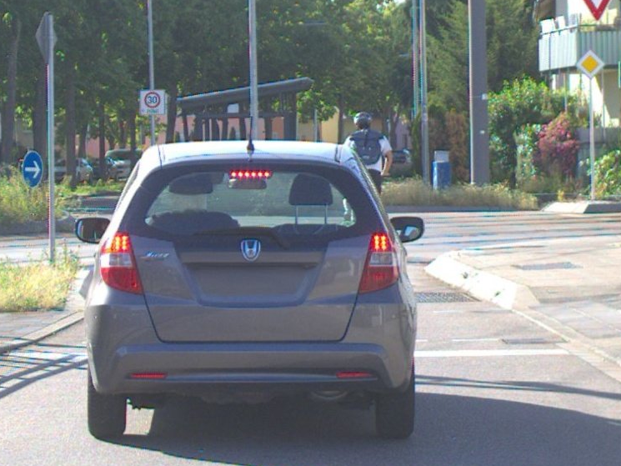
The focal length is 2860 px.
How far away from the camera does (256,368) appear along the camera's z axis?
13667 mm

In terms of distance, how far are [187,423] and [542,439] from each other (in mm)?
2133

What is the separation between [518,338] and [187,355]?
9.08 m

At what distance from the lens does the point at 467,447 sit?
14.5 meters

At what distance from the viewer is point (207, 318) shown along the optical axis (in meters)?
13.6

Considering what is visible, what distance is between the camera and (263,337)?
1369 cm

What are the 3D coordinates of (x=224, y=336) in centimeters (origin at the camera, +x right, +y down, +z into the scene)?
(-41, 49, 1366)

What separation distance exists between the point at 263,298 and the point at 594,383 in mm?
5240

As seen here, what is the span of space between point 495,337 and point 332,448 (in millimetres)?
8972

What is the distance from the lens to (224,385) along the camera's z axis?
13.7 m

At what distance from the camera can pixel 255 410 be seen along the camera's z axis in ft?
45.8

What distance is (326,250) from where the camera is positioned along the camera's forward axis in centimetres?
1372

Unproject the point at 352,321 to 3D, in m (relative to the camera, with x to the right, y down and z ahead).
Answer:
(0.20, 0.42, 13.68)

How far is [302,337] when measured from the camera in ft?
44.9

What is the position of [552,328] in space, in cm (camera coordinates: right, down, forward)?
(198, 78, 2340)

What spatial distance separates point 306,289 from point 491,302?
45.0 ft

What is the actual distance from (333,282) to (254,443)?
1.50m

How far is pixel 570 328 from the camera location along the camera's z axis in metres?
23.4
